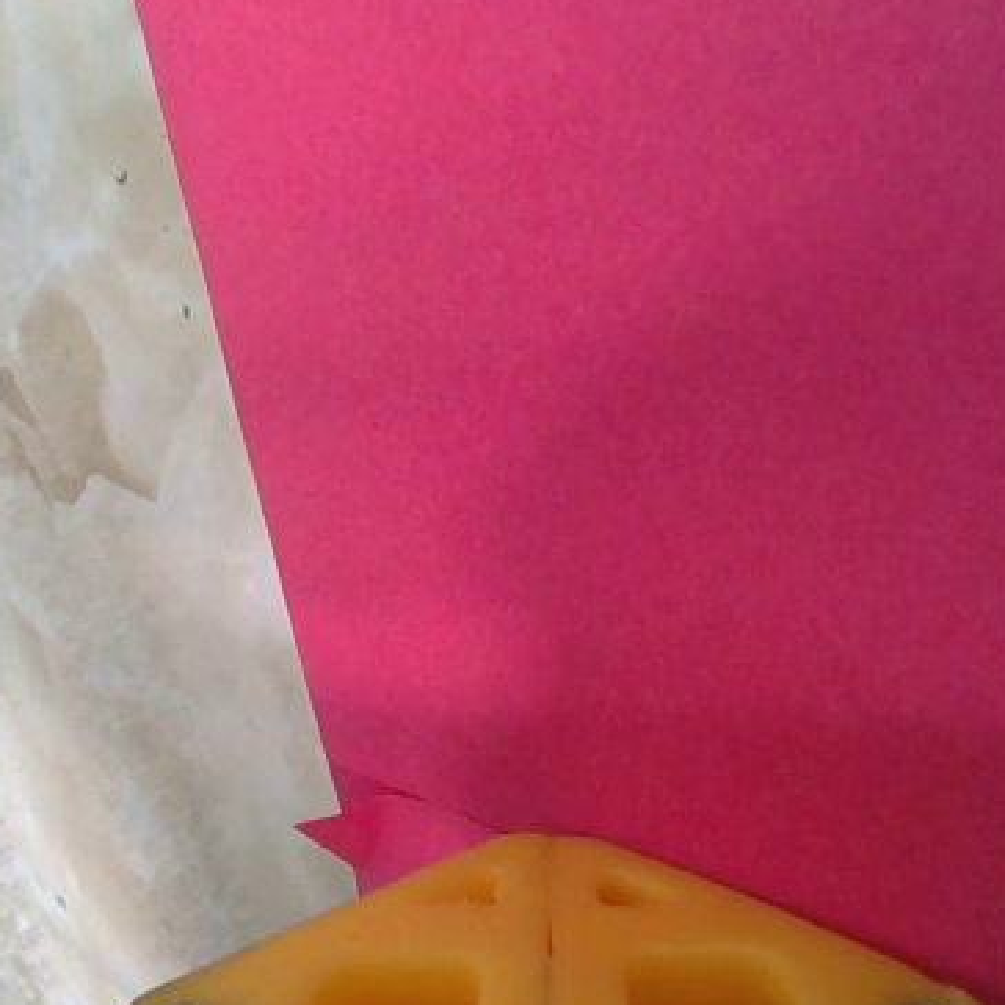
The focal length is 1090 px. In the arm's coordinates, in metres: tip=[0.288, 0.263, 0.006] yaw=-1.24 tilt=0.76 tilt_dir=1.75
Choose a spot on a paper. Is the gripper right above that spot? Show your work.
Paper: pixel (829, 302)
Spot straight below the gripper: (560, 888)
Error right in the picture ≈ 0.023 m
Error up in the picture ≈ 0.054 m
Picture right, in the arm's axes = (cos(yaw), sin(yaw)) = (cos(-1.24), sin(-1.24)) = (0.325, -0.946)
Picture up, in the arm's axes = (-sin(yaw), cos(yaw)) = (0.946, 0.325)
Move = error right * picture right + error up * picture up = 0.023 * (0.325, -0.946) + 0.054 * (0.946, 0.325) = (0.059, -0.004) m
New position = tip + move = (0.288, 0.263) + (0.059, -0.004) = (0.347, 0.259) m
Distance to move = sqrt(0.059^2 + (-0.004)^2) = 0.059 m
Lined up (within 0.02 m)? 0.059 >= 0.02, so no
